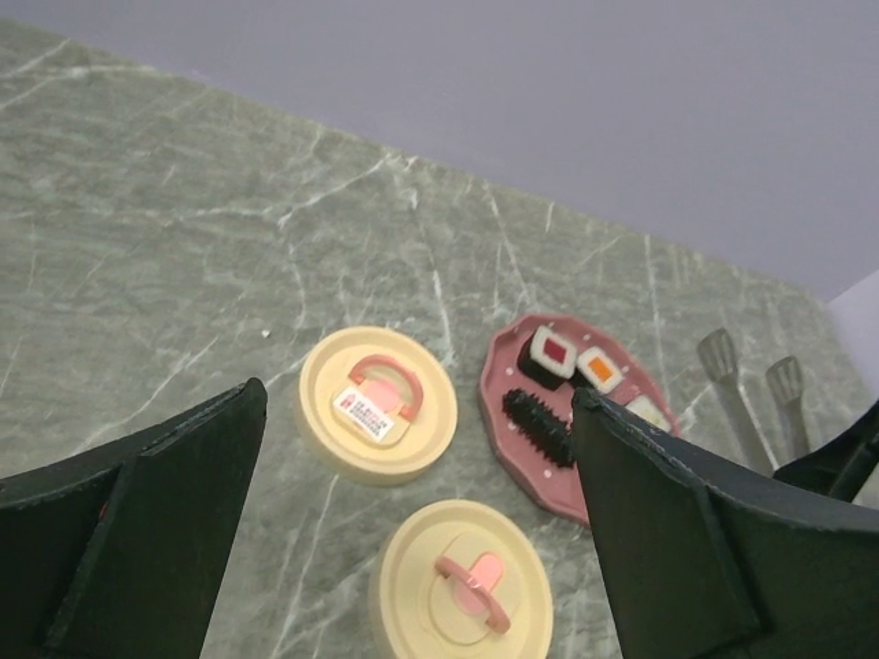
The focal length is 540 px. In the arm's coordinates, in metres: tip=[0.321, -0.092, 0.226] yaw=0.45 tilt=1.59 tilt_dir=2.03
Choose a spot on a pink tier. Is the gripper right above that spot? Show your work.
Pink tier: pixel (554, 486)
Spot straight below the gripper: (267, 590)
Error right in the picture ≈ 0.190 m
Error up in the picture ≈ 0.094 m
Picture right, in the arm's axes = (cos(yaw), sin(yaw)) = (cos(0.45), sin(0.45)) = (0.900, 0.435)
Picture up, in the arm's axes = (-sin(yaw), cos(yaw)) = (-0.435, 0.900)
Move = error right · picture right + error up · picture up = 0.190 · (0.900, 0.435) + 0.094 · (-0.435, 0.900) = (0.130, 0.167) m
New position = tip + move = (0.321, -0.092) + (0.130, 0.167) = (0.451, 0.075) m
Length of the move = √(0.130² + 0.167²) = 0.212 m
Lined up (within 0.02 m)? 0.212 ≥ 0.02, so no
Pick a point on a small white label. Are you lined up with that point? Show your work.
Small white label: pixel (352, 404)
Spot straight below the gripper: (267, 590)
Error right in the picture ≈ 0.026 m
Error up in the picture ≈ 0.114 m
Picture right, in the arm's axes = (cos(yaw), sin(yaw)) = (cos(0.45), sin(0.45)) = (0.900, 0.435)
Picture up, in the arm's axes = (-sin(yaw), cos(yaw)) = (-0.435, 0.900)
Move = error right · picture right + error up · picture up = 0.026 · (0.900, 0.435) + 0.114 · (-0.435, 0.900) = (-0.026, 0.114) m
New position = tip + move = (0.321, -0.092) + (-0.026, 0.114) = (0.295, 0.022) m
Length of the move = √((-0.026)² + 0.114²) = 0.117 m
Lined up (within 0.02 m)? 0.117 ≥ 0.02, so no
